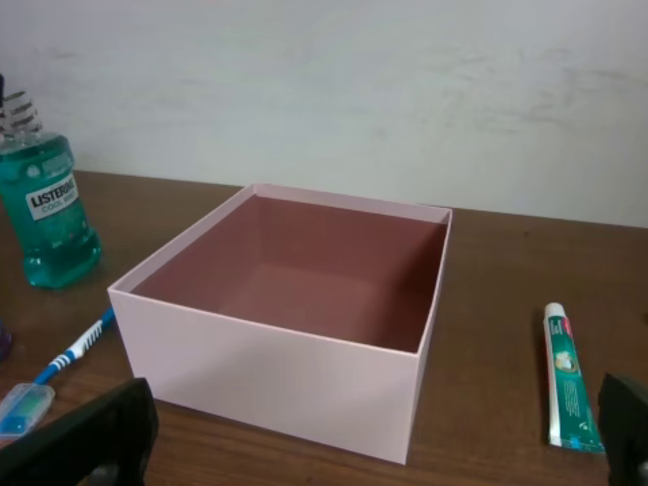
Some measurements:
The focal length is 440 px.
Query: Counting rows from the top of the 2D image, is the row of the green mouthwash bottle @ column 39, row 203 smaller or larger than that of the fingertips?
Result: smaller
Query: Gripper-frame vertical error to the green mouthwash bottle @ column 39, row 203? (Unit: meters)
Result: down 0.056 m
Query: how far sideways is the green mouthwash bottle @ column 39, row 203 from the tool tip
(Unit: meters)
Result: left 0.288 m
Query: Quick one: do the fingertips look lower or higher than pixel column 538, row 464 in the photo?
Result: higher
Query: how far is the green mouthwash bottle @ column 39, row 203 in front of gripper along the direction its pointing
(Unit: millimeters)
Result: 286 mm
